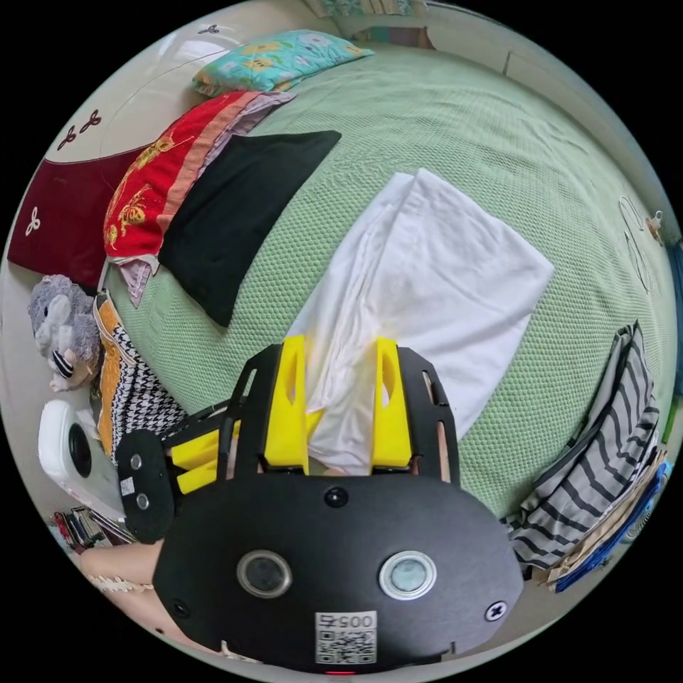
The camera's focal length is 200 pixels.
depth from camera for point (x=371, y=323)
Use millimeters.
174
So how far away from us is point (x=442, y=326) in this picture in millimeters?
166
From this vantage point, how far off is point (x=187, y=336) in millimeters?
261
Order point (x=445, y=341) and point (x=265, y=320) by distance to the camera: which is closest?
point (x=445, y=341)
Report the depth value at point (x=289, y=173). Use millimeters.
213
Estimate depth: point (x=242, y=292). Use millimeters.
223
